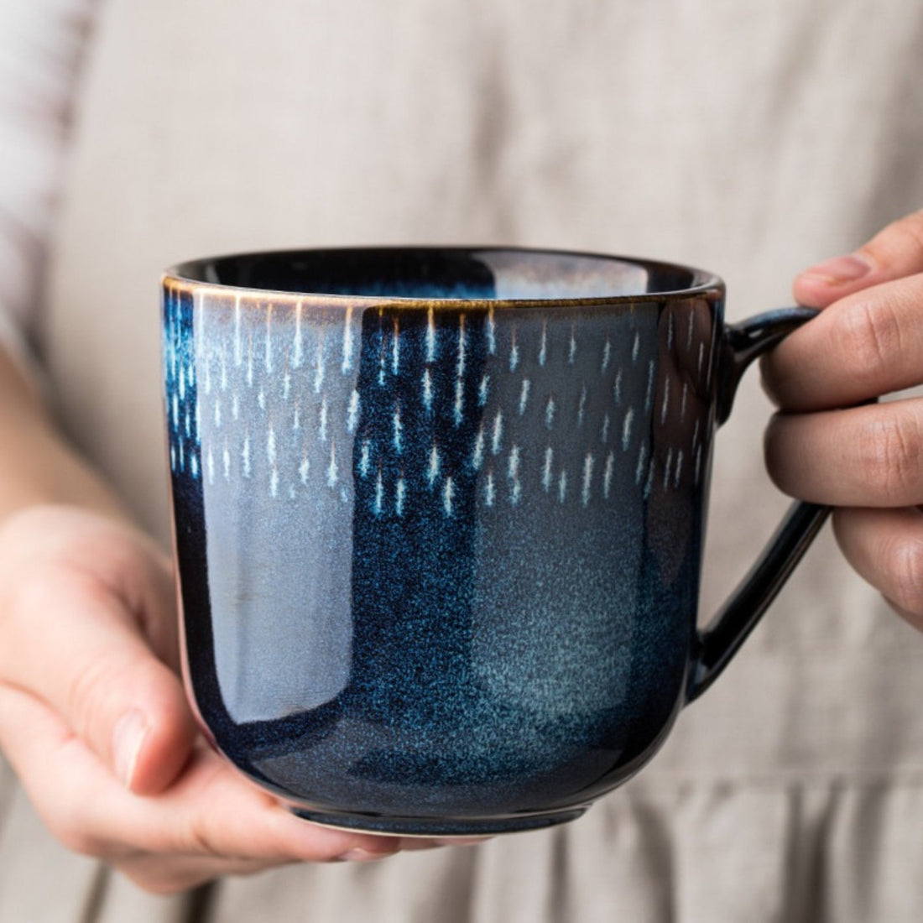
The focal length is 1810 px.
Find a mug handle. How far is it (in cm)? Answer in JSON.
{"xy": [785, 534], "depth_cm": 33.1}
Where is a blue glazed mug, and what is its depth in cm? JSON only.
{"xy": [449, 524], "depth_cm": 28.2}
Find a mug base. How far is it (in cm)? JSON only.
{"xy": [436, 823], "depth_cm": 30.5}
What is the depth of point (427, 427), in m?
0.278
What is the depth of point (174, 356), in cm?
29.8
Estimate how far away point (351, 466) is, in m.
0.281
